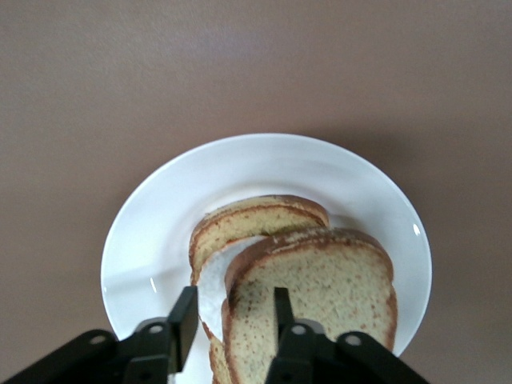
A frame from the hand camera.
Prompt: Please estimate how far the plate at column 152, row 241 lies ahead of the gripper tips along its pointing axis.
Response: ~5 cm

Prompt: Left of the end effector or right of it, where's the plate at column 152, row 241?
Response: left

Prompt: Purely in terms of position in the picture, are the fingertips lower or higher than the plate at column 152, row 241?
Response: lower

